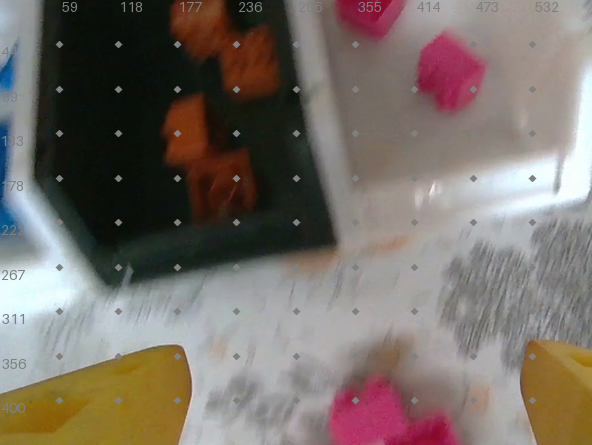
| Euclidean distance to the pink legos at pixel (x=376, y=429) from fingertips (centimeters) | 11.2 |
